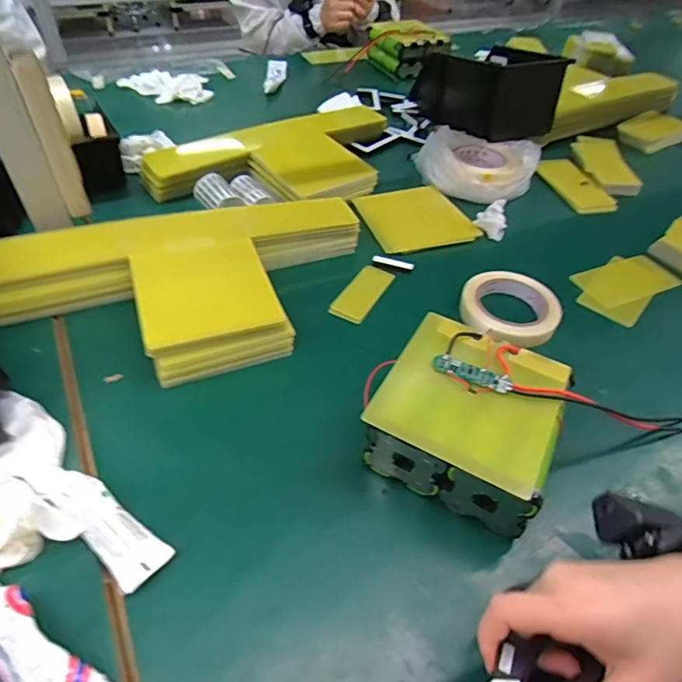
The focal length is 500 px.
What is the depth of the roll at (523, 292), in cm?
58.5
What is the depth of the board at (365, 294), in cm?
60.5
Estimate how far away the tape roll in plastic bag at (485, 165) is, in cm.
79.8
